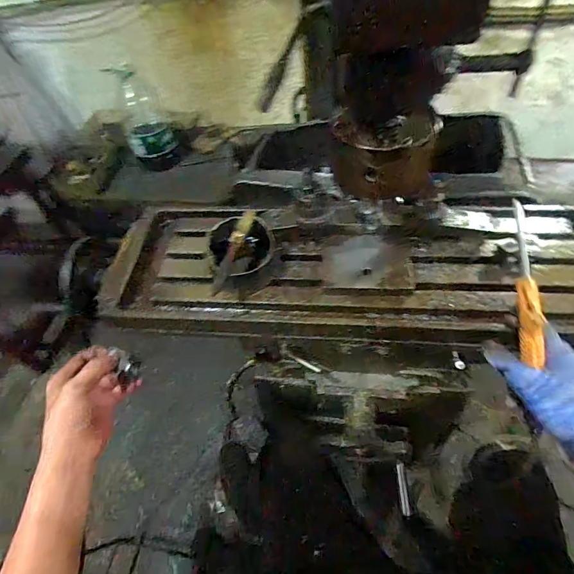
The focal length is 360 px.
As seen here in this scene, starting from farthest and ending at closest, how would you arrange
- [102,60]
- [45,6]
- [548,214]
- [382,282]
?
[102,60] > [45,6] > [548,214] > [382,282]

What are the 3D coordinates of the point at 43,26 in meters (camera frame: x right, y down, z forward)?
(-1.173, -1.257, 1.748)

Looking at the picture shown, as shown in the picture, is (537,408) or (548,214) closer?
(537,408)

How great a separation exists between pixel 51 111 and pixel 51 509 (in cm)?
209.8

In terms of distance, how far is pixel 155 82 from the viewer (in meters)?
1.338

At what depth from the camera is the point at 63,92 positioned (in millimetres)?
1851

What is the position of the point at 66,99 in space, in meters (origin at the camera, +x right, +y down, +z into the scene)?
(-1.138, -0.969, 1.872)

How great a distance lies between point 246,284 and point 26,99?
6.117ft

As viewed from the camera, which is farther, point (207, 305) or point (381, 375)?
point (381, 375)

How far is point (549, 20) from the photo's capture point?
1254 mm

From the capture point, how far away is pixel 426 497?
569 mm

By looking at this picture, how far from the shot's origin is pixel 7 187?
141.4 centimetres

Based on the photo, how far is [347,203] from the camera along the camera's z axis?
1.842ft

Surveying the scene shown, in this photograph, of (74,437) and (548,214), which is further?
(548,214)

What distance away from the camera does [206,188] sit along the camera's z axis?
65.13 inches

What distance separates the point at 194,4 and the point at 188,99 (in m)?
0.306

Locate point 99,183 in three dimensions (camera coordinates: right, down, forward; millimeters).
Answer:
(-847, -466, 1643)

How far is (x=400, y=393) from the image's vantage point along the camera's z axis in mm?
621

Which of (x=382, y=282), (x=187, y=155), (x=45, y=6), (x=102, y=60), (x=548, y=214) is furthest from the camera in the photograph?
(x=102, y=60)

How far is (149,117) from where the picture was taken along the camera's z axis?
1.371 m

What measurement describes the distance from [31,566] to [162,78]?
147.5cm

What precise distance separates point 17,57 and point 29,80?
0.336 ft
